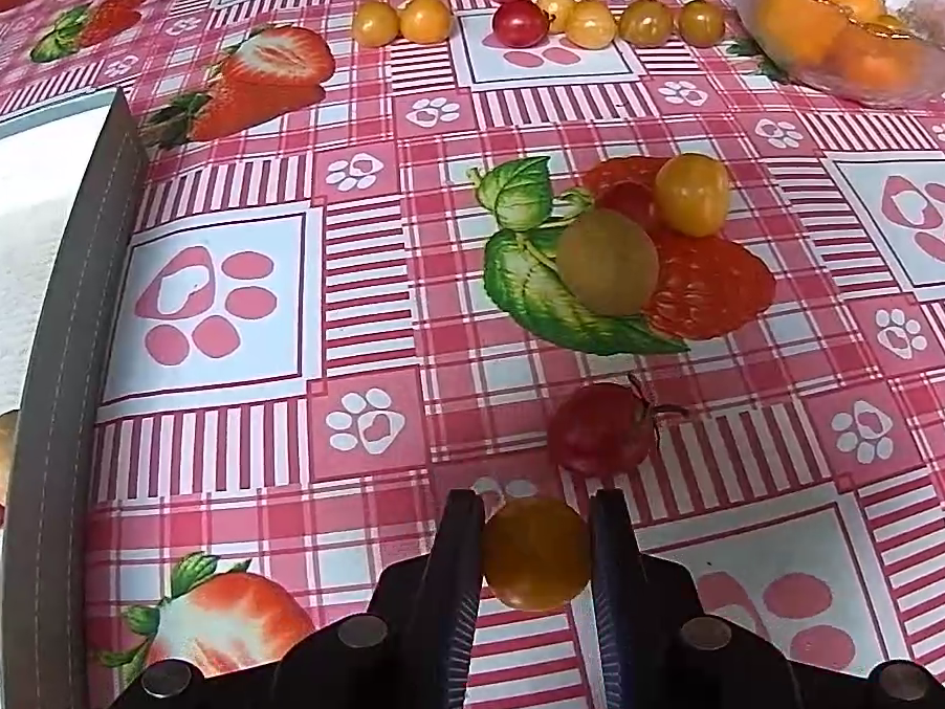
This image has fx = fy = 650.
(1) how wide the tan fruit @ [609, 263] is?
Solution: Probably around 0.028 m.
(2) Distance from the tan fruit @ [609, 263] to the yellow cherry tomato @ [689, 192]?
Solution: About 0.041 m apart.
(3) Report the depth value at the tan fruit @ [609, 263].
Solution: It's roughly 0.160 m from the lens.
